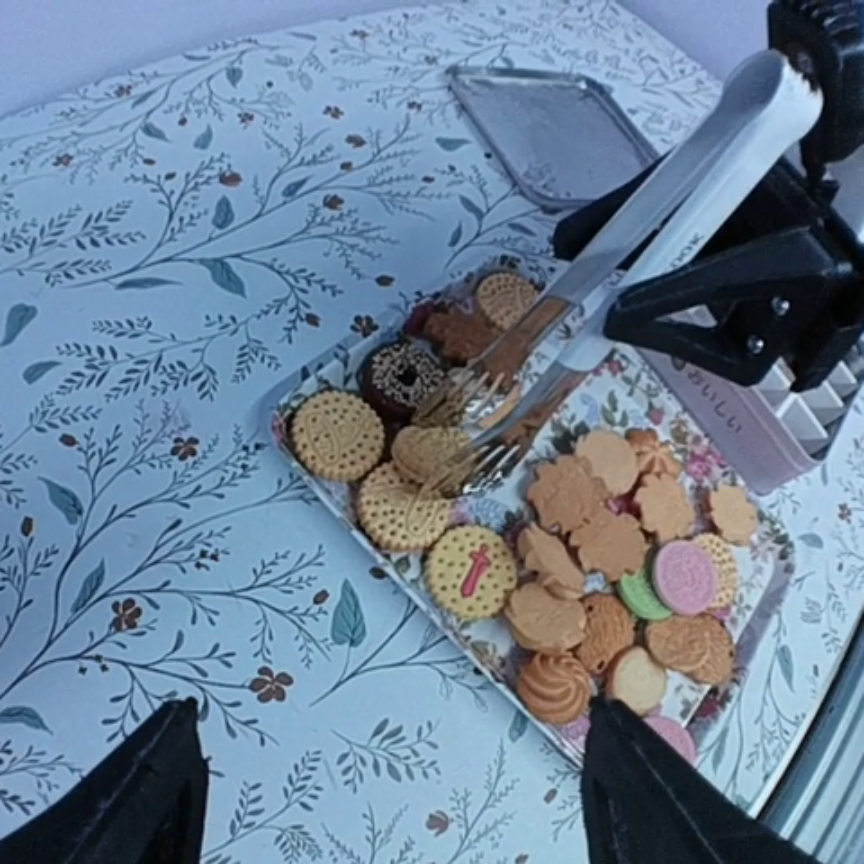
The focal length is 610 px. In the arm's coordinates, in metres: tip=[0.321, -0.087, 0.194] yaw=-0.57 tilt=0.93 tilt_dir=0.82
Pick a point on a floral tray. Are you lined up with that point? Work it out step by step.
Floral tray: at (481, 638)
Going straight down, the gripper lands at: (301, 715)
Error right in the image ≈ 0.088 m
Error up in the image ≈ 0.039 m
Image right, in the arm's axes = (cos(yaw), sin(yaw)) = (cos(-0.57), sin(-0.57)) = (0.842, -0.540)
Image up, in the arm's axes = (-sin(yaw), cos(yaw)) = (0.540, 0.842)
Move = error right * image right + error up * image up = 0.088 * (0.842, -0.540) + 0.039 * (0.540, 0.842) = (0.095, -0.015) m
Goal = tip + move = (0.321, -0.087) + (0.095, -0.015) = (0.416, -0.102) m
Distance to move = sqrt(0.095^2 + (-0.015)^2) = 0.096 m
Lined up (within 0.02 m)? 0.096 >= 0.02, so no
